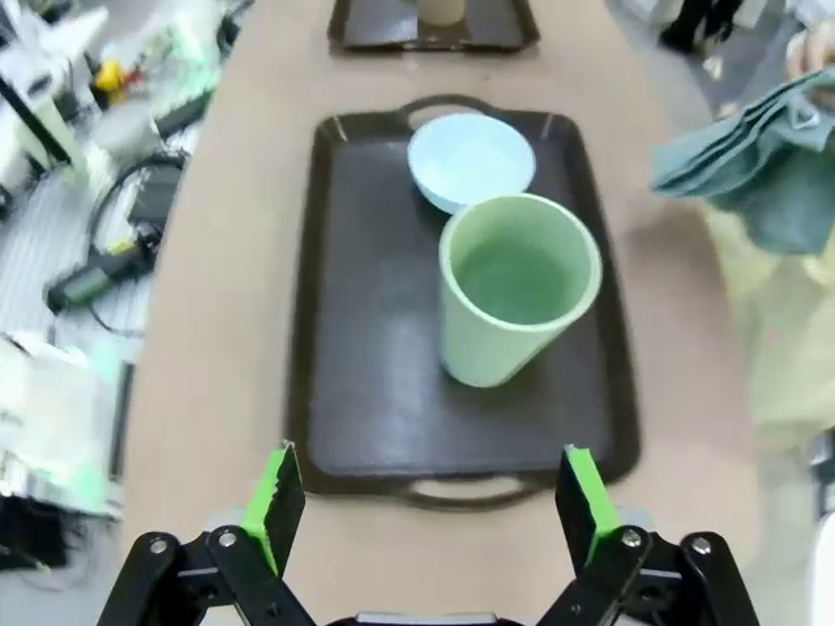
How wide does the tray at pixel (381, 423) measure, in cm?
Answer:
28.2 cm.
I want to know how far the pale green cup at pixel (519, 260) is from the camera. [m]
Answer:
0.322 m.
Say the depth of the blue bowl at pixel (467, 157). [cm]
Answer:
41.1 cm.
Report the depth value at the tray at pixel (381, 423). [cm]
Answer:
37.2 cm.
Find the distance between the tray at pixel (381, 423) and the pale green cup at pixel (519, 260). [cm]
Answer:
16.7 cm.
